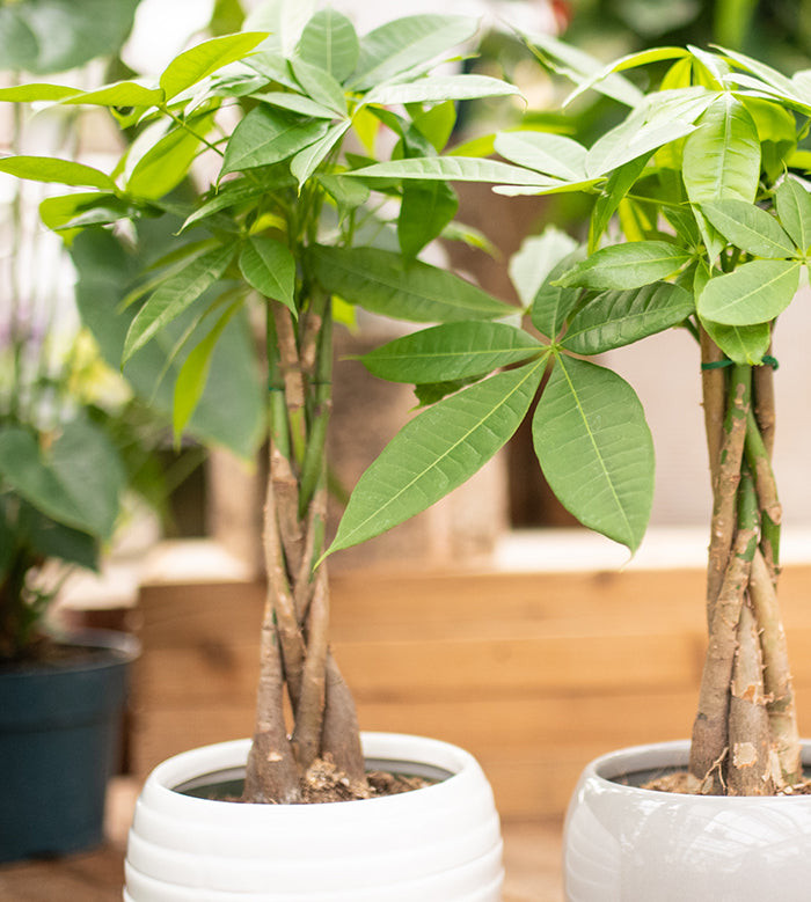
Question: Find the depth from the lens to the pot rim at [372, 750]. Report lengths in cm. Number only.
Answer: 73.8

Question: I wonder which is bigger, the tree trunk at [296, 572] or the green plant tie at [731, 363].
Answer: tree trunk

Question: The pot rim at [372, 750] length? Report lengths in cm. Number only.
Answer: 16.3

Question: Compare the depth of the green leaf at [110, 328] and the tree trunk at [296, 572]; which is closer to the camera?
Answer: tree trunk

